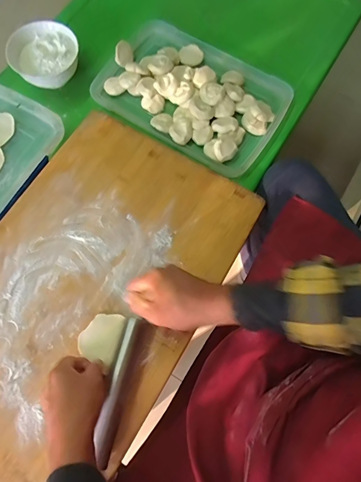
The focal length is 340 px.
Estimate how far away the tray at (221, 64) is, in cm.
70.0
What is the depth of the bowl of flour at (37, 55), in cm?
68.7
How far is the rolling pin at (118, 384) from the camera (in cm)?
47.0
